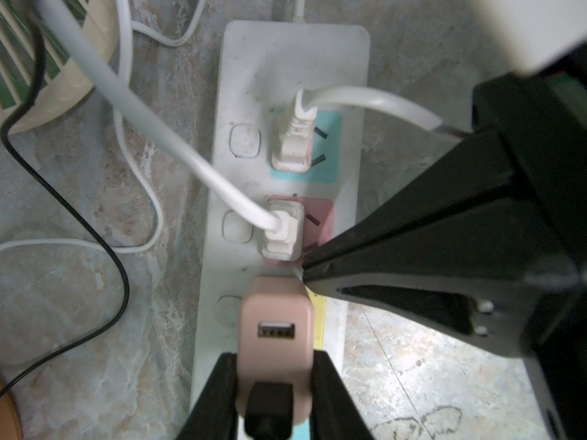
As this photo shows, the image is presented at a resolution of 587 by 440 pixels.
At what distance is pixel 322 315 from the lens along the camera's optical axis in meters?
0.126

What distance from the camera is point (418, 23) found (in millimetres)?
155

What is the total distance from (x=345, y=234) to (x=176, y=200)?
0.110m

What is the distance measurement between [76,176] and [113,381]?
0.421 ft

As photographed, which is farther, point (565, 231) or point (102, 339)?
point (102, 339)

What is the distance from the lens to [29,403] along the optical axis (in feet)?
0.491

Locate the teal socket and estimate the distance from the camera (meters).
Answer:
(325,167), 0.125 meters

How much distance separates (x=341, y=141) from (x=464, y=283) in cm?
8.1

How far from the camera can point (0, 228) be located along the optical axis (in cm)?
14.8

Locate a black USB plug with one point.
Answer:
(269, 411)

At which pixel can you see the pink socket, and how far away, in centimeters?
(321,213), 12.5 centimeters

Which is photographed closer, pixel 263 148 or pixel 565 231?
pixel 565 231

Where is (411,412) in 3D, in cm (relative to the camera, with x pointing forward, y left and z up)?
(15.6, -7.1, -11.0)

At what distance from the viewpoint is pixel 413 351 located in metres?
0.156

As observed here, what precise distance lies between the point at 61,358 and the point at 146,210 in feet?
0.361

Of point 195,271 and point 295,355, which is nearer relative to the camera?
point 295,355

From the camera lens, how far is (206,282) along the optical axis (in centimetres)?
12.5

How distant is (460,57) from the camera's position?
0.156 meters

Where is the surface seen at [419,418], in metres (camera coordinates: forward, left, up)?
(0.156, -0.076, -0.113)

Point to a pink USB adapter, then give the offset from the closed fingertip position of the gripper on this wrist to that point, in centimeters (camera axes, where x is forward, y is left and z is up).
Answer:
(277, 315), offset (-1.3, -0.2, 2.2)

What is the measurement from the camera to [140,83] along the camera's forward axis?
0.150 m
